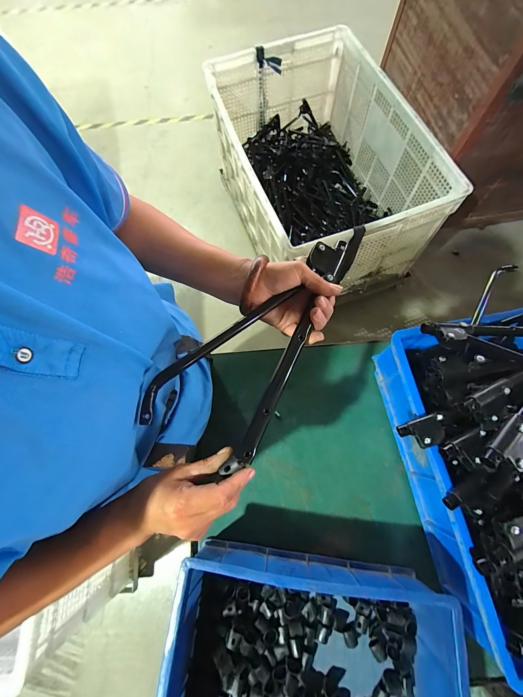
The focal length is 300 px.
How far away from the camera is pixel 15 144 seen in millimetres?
184

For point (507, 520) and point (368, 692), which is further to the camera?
point (368, 692)

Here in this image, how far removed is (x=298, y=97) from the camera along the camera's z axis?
5.158 feet

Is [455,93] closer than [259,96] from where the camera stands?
Yes

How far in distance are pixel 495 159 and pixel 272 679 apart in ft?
5.52

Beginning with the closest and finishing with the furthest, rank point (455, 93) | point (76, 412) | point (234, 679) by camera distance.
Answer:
point (76, 412) → point (234, 679) → point (455, 93)

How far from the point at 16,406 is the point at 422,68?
176.9 cm

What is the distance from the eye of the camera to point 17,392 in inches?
7.67

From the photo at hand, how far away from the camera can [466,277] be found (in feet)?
5.08

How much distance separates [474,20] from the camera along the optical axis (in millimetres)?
960

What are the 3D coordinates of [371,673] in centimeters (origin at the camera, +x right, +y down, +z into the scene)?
(18.5, 54.9, 49.9)

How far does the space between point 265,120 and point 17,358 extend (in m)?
1.92

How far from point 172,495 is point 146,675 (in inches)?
54.60

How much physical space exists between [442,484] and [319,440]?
23.4 centimetres

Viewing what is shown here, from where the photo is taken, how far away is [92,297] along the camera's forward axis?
23.9 cm

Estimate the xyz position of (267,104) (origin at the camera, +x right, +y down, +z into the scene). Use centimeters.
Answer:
(2.9, -129.2, 156.4)

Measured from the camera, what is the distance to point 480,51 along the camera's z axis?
91.3 centimetres

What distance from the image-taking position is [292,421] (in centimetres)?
64.8

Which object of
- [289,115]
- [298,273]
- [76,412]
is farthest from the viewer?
[289,115]

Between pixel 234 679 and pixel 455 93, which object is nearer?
pixel 234 679

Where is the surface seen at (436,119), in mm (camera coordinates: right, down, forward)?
(691, -905, 1168)

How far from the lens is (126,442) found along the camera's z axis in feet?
0.94

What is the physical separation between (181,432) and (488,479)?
18.06 inches
